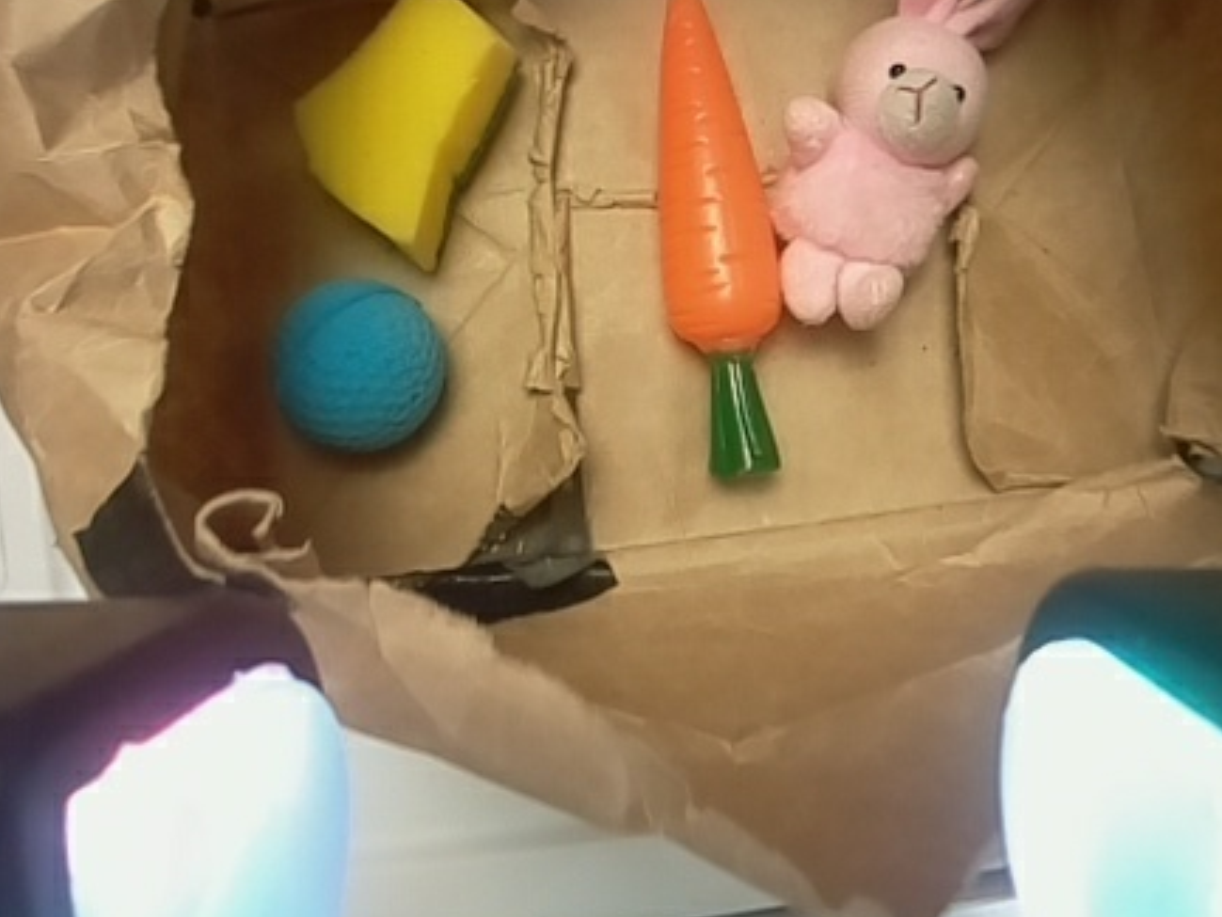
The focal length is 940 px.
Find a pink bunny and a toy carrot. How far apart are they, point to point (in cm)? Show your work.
Pink bunny: at (893, 142), depth ~ 21.6 cm
Toy carrot: at (715, 196), depth ~ 22.9 cm
Gap across the image ~ 4.2 cm
Depth gap = 22.9 - 21.6 = 1.3 cm
Distance = sqrt(gap across the image**2 + depth gap**2) = sqrt(4.2**2 + 1.3**2) = 4.4 cm
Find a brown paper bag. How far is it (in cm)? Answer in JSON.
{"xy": [38, 69], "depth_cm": 14.1}
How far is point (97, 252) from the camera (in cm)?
14.4
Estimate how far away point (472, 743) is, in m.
0.12
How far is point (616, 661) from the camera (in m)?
0.23
